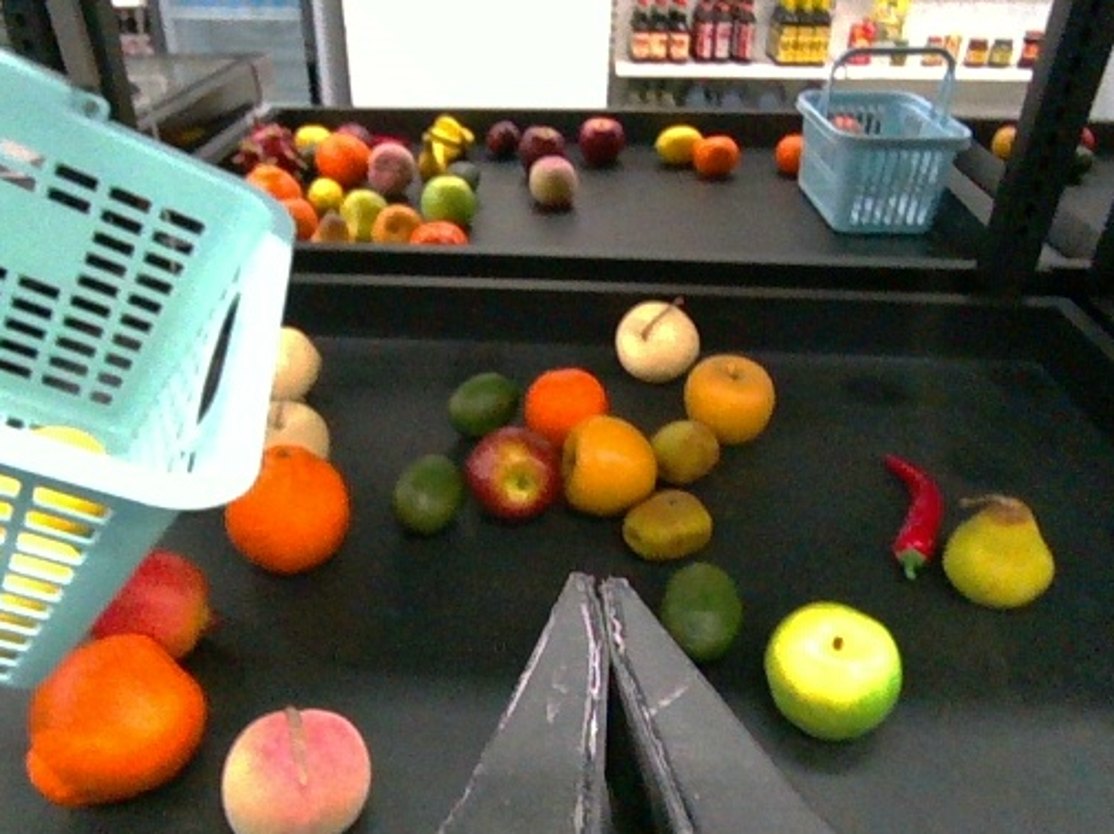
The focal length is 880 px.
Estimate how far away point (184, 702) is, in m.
0.534
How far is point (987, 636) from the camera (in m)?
0.652
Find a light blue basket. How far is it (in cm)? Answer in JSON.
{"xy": [49, 268], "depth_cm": 53.6}
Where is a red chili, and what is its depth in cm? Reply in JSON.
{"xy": [918, 535], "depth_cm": 72.8}
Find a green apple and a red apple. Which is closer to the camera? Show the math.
Green apple: pixel (830, 656), depth ≈ 55.7 cm
Red apple: pixel (510, 466), depth ≈ 74.2 cm
Comparison: 55.7 < 74.2
Closer to the camera: green apple
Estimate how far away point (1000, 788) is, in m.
0.545
